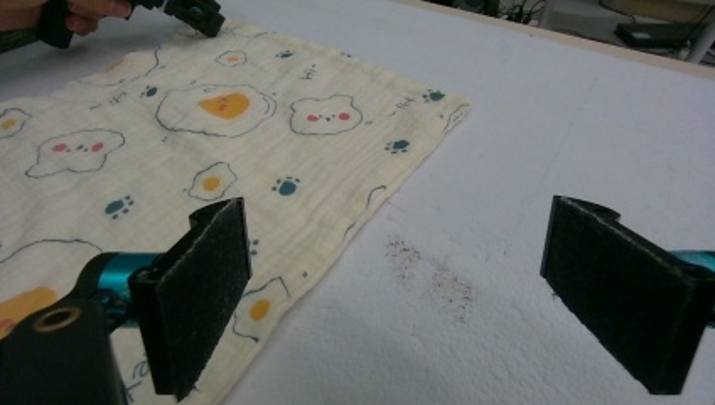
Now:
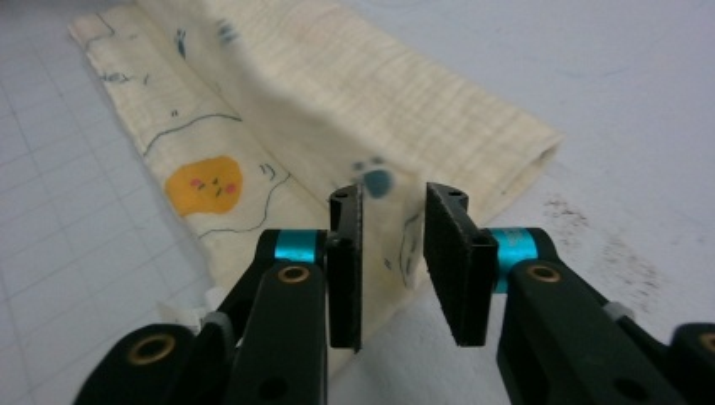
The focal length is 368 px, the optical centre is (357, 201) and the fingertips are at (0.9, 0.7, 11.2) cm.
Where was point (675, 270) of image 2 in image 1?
[485, 283]
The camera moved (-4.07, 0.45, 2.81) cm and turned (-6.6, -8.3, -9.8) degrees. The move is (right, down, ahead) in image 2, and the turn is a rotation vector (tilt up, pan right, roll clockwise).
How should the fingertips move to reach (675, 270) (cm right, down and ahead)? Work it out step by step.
In image 1: (485, 283)
Lens distortion: small
With the camera's turn undone = (485, 283) rotated by (6.6, 8.3, 9.8) degrees = (531, 269)
Disparity in x = 531 - 675 = -144 px
Pixels from centre = 531 - 357 = 174 px
Depth = (focal length × move right - pixels from centre × move ahead) / disparity = (368 × (-4.07) - 174 × 2.81) / (-144) = (-1497.76 - 488.94) / (-144) = -1986.7 / (-144) = 13.8 cm
Right of the camera ≈ 12.1 cm
Down from the camera ≈ 2.6 cm
From the fingertips = (right, down, depth) - fingertips = (12.1, 2.6, 13.8) - (0.9, 0.7, 11.2) = (11.2, 1.9, 2.6) cm
Is that point where the fingertips would close? no
